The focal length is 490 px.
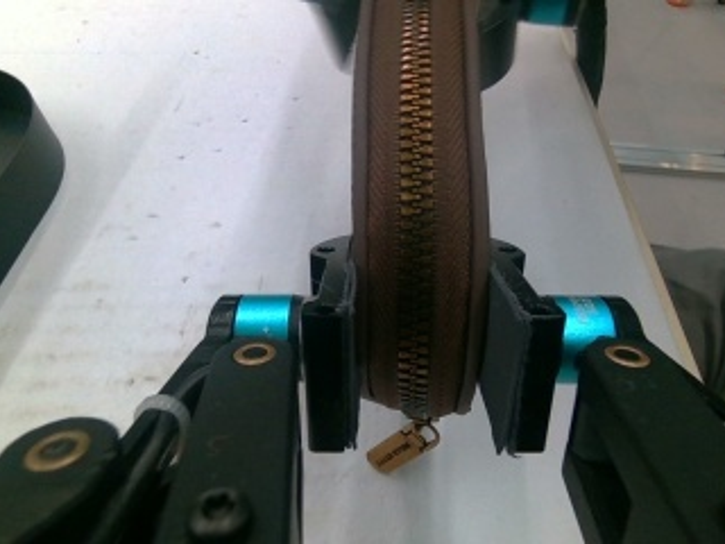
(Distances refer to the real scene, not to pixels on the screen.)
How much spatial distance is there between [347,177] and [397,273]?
0.548 feet

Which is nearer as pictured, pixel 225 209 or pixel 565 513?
pixel 565 513

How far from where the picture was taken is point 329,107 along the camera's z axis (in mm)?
282

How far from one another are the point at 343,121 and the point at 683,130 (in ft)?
4.301

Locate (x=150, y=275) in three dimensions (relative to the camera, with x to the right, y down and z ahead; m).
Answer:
(-0.091, 0.001, 0.213)

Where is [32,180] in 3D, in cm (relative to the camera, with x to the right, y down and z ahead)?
(-15.3, -4.3, 22.9)

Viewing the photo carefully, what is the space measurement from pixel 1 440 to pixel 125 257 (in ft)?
0.275

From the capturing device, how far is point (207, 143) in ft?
0.875

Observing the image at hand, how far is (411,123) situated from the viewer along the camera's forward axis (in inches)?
3.33

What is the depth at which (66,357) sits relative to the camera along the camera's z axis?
191 mm

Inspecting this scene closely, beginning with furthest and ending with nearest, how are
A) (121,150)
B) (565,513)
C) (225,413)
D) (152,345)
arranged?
(121,150), (152,345), (565,513), (225,413)

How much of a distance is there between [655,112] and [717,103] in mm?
184

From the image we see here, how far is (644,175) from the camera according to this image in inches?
44.86

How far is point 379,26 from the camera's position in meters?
0.097

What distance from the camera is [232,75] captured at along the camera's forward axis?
0.306 metres

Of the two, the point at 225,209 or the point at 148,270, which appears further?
the point at 225,209

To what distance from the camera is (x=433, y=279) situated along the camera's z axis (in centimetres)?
8.6

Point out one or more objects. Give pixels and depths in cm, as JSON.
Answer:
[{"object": "pouch", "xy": [415, 205], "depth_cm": 8.3}]
